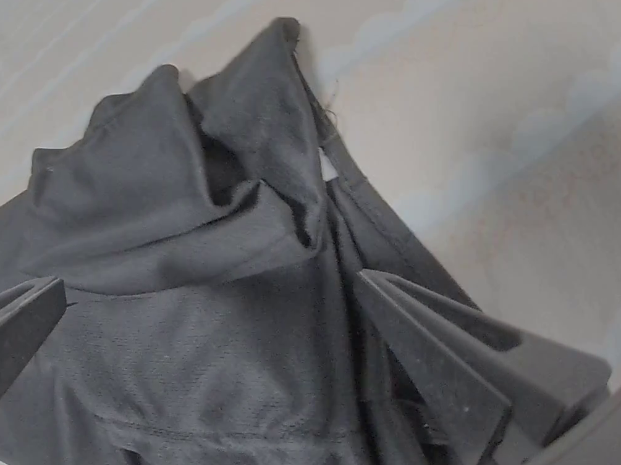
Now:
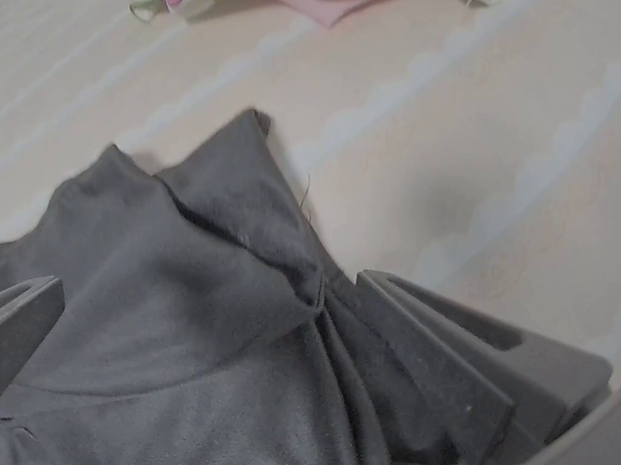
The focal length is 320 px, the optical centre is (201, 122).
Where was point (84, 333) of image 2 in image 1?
[105, 232]
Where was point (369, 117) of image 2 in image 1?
[405, 23]
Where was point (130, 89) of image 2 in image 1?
[167, 9]
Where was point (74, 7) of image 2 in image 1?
out of view
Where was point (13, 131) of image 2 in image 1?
[61, 60]
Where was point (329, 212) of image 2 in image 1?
[356, 118]
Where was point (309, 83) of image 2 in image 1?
out of view
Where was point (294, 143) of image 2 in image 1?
[325, 49]
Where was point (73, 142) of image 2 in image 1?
[113, 62]
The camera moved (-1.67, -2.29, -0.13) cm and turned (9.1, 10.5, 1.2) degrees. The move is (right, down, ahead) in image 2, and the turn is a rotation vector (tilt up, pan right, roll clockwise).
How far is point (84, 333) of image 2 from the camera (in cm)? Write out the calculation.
Same point in image 1: (105, 232)
Lens distortion: too large to triangulate
Estimated depth ≈ 13.3 cm
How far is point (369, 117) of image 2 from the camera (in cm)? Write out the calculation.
Same point in image 1: (405, 23)
Lens distortion: too large to triangulate
Estimated depth ≈ 15.1 cm
